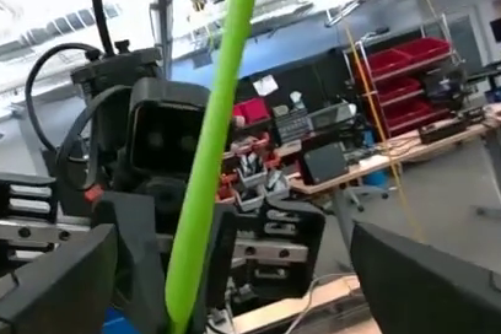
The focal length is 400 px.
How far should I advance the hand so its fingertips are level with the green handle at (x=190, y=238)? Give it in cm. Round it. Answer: 2
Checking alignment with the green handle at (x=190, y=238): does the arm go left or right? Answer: left
